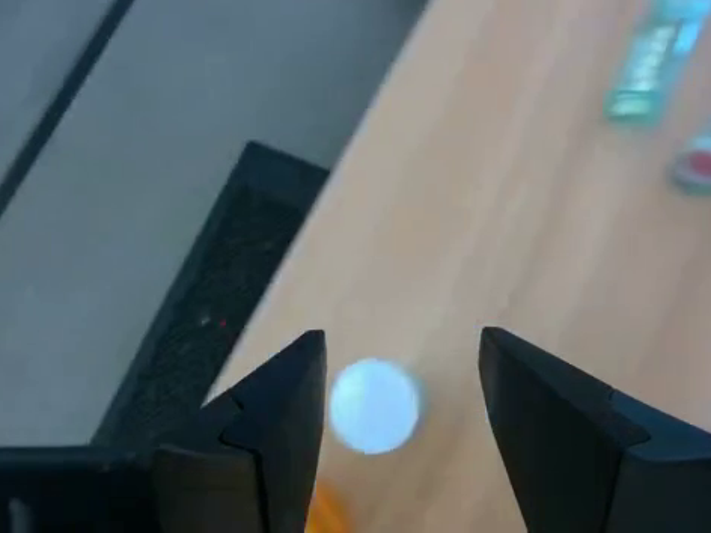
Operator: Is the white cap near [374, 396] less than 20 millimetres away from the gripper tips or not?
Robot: No.
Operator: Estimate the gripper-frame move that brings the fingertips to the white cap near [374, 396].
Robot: 5 millimetres left; 28 millimetres down; 22 millimetres forward.
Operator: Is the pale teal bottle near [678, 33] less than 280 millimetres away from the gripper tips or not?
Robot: Yes.
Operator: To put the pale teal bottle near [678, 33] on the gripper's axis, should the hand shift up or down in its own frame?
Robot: Up.
